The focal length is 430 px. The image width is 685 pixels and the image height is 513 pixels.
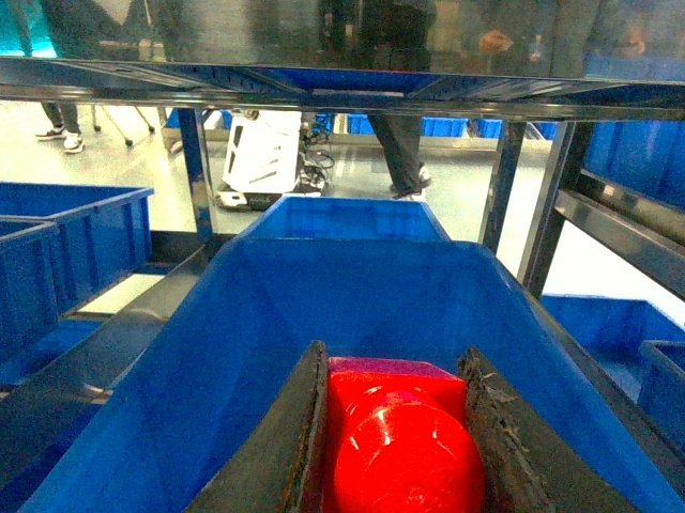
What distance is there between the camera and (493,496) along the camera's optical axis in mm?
69

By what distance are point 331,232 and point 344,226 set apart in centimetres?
3.3

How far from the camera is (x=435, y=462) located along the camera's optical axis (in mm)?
70

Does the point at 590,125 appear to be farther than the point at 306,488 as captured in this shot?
Yes

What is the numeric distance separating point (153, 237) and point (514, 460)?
42.96 inches

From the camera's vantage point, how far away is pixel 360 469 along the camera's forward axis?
0.070 metres

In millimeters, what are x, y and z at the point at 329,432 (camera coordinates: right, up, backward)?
(-3, -27, -71)

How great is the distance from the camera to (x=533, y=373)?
356mm

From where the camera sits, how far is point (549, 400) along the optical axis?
0.326 metres

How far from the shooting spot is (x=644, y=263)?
617mm

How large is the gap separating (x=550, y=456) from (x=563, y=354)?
30.4 cm

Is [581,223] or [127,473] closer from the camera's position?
[127,473]

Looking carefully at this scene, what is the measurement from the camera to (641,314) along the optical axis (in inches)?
45.48

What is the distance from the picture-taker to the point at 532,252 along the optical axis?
0.911 m

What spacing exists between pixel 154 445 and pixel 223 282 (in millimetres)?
194

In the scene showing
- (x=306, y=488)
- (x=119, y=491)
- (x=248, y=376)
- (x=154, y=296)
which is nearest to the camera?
(x=306, y=488)

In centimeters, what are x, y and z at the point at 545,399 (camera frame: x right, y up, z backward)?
(15.3, -10.3, -33.4)
